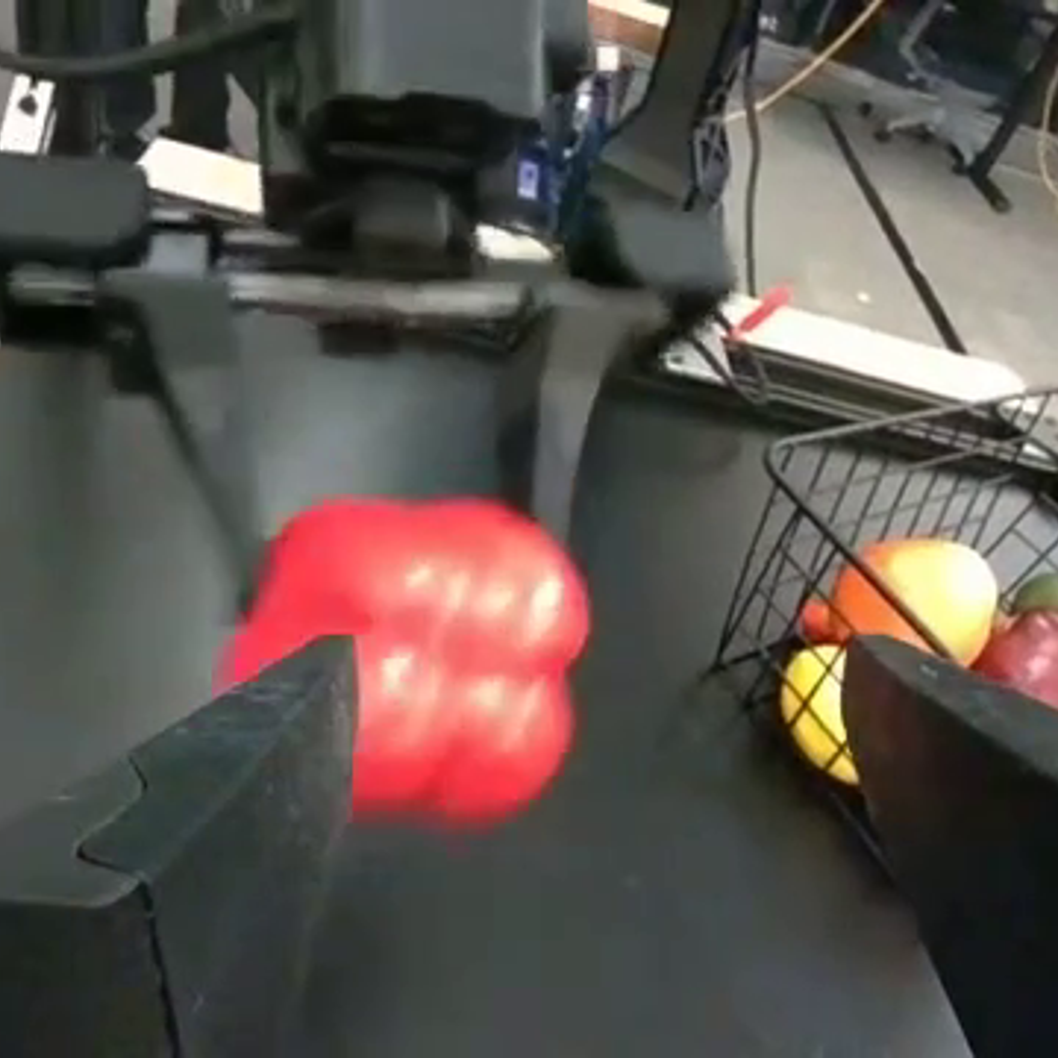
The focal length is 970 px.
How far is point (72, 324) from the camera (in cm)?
24.2
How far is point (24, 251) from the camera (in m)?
0.199
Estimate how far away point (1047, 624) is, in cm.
47.1
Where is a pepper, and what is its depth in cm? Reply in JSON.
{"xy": [412, 656], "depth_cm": 18.6}
